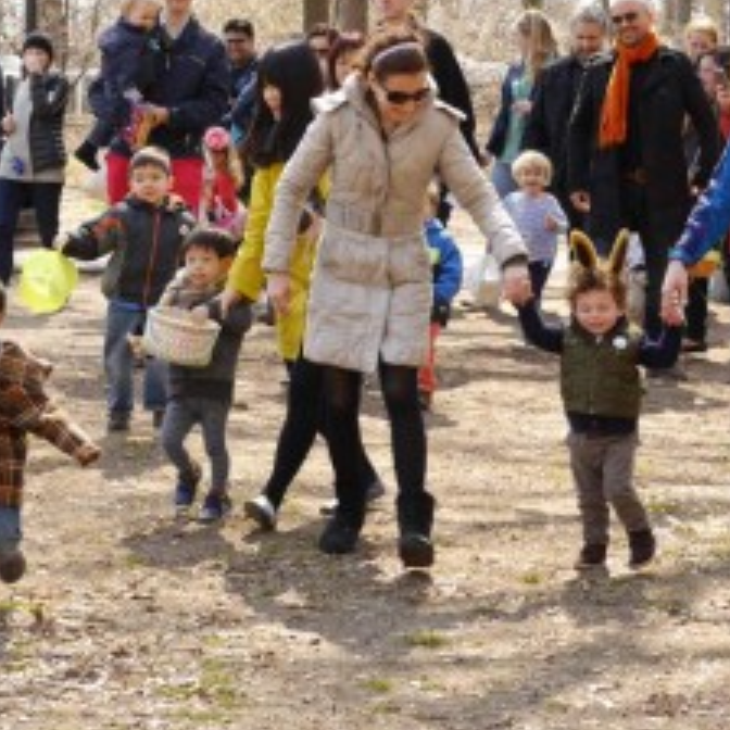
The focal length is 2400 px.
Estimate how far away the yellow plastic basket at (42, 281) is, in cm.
987.5
